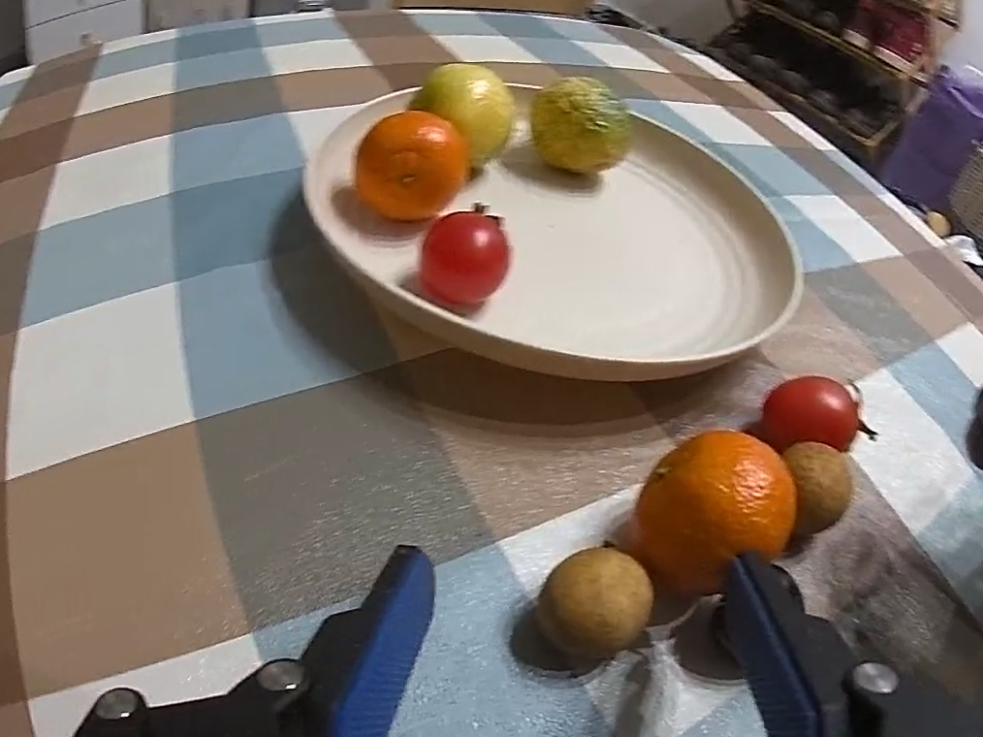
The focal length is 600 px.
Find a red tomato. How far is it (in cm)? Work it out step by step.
Location: (466, 252)
Edge pixels: (420, 272), (507, 244)
Apparent span = sqrt((507 - 420)^2 + (272 - 244)^2) = 91 px
Physical span ≈ 2.8 cm
Depth = focal length * physical span / apparent span = 600 * 2.8 / 91 = 18.5 cm
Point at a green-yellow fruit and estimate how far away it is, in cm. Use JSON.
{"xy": [580, 121], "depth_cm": 24.2}
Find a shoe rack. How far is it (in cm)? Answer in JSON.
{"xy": [860, 121], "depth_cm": 139.9}
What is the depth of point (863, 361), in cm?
24.6
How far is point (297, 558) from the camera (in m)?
0.129
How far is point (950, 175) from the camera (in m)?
1.161
